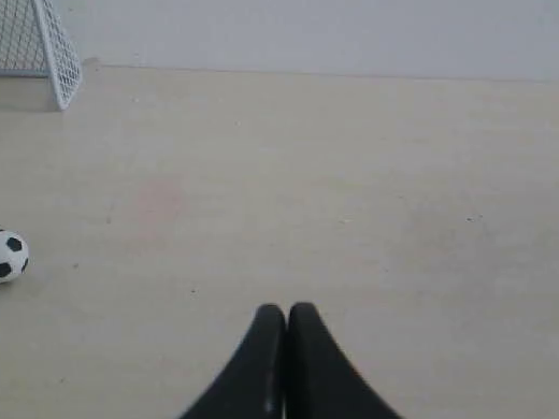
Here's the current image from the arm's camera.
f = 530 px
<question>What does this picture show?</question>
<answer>Dark gripper fingers point over a mostly empty beige surface, with a small soccer ball at the left edge and part of a netted goal in the upper left corner.</answer>
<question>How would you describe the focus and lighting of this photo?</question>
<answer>The photo is slightly soft and evenly lit, with muted colours.</answer>
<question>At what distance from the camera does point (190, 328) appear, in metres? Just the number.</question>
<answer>0.34</answer>
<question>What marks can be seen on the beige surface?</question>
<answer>It has small dark specks and a faint reddish patch.</answer>
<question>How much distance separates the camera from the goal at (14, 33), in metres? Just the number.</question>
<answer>0.60</answer>
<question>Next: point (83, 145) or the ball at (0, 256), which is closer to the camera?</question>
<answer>ball at (0, 256)</answer>
